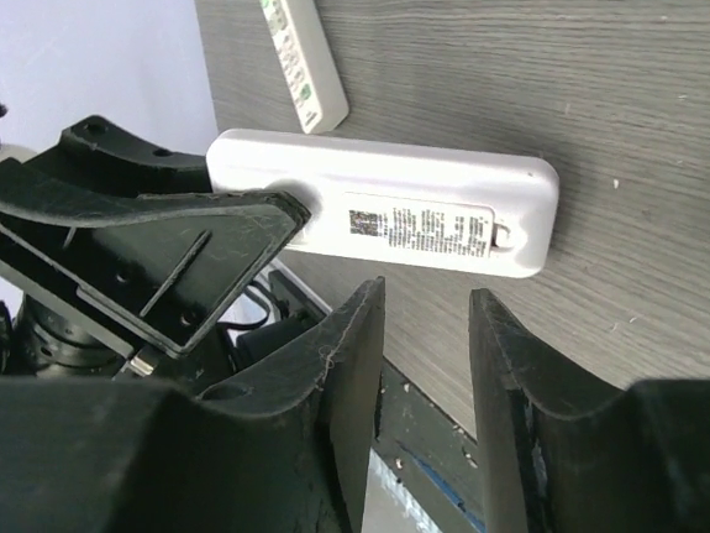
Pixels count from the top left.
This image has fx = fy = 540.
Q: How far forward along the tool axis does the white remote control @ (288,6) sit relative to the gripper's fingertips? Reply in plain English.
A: Along the gripper's pointing direction, the white remote control @ (288,6) lies ahead of the fingertips by 22.3 cm.
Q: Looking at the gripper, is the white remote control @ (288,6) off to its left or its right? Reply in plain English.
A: Relative to my fingers, the white remote control @ (288,6) is on my left.
